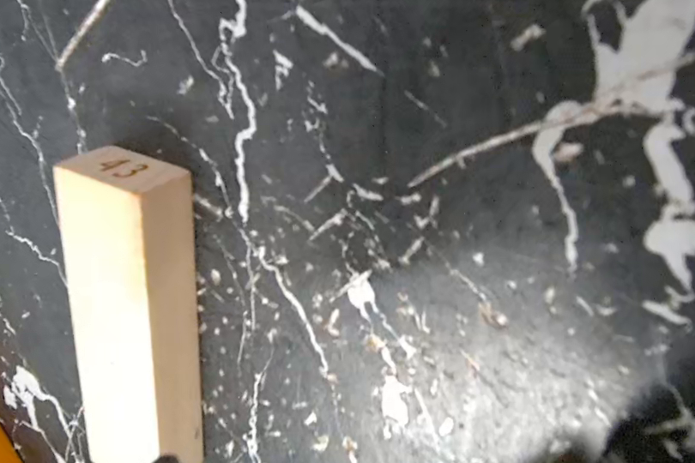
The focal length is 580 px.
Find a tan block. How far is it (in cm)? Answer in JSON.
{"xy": [121, 192], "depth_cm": 11.1}
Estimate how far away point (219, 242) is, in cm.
12.4
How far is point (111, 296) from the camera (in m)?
0.122
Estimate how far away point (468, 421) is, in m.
0.107
